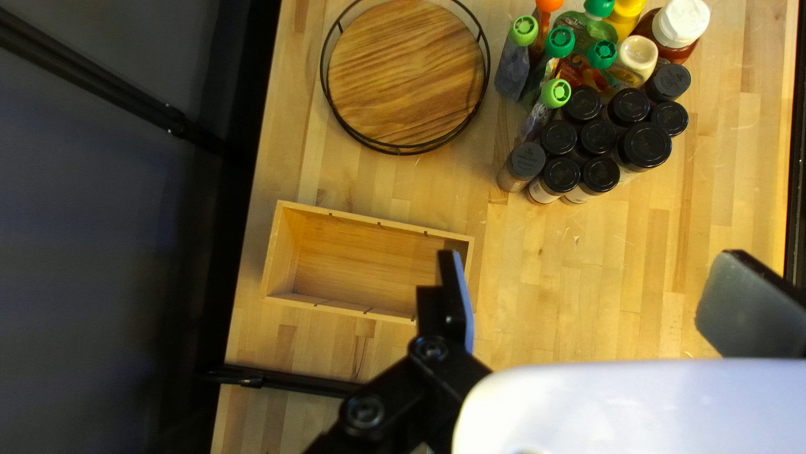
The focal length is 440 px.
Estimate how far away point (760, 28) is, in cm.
63.7
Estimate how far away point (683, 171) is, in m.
0.626
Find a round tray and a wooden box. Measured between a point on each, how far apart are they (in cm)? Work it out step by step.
Round tray: pixel (404, 60), depth ≈ 64.3 cm
Wooden box: pixel (351, 260), depth ≈ 63.9 cm
Difference in the image plane ≈ 30.1 cm
Depth difference = 64.3 - 63.9 = 0.4 cm
Straight-line distance = √(difference in the image plane² + depth difference²) = √(30.1² + 0.4²) = 30.1 cm
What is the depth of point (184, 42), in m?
0.733
